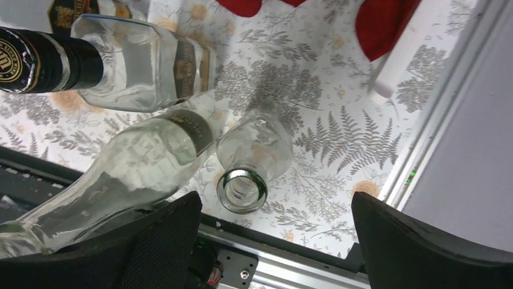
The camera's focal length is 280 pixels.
The side offset from the fingertips to the labelled bottle at column 137, row 68 works out to 9.9 cm to the left.
The black cap is positioned to the gripper's left.
In the pointing direction, the distance still to close between the jaws and the black cap is 3.5 cm.
The axial distance from the jaws to the labelled bottle at column 137, row 68 is 9.3 cm.
